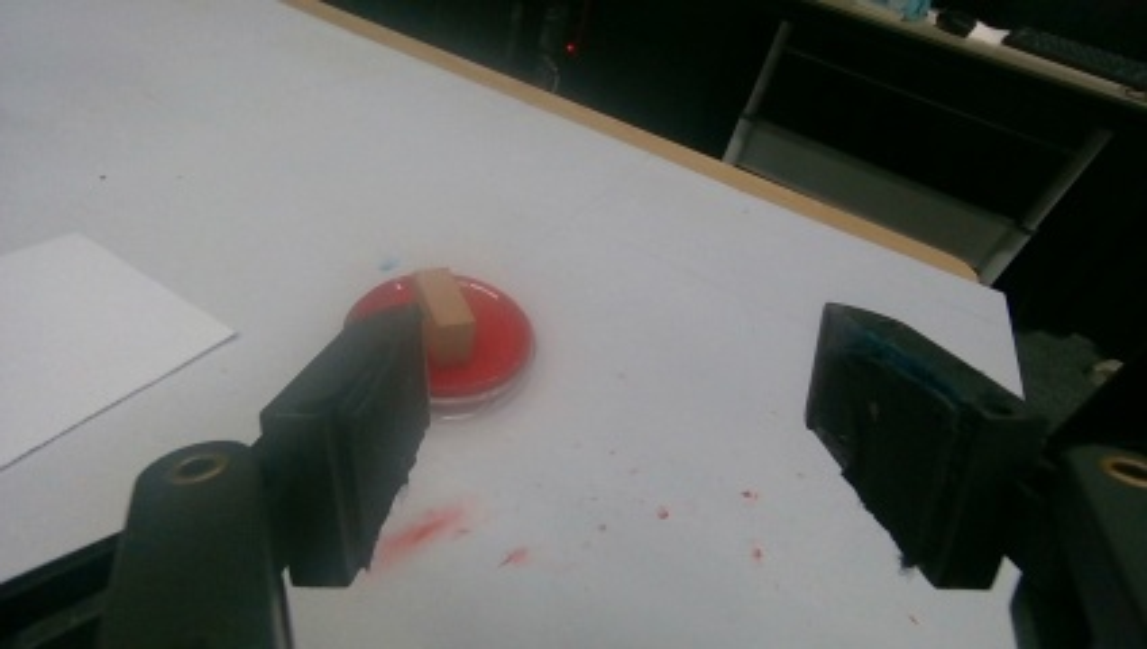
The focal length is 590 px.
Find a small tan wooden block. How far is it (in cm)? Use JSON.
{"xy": [447, 317], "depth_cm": 22.0}
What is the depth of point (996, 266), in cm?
150.6
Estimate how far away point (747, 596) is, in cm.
20.1
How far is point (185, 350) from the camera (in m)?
0.229
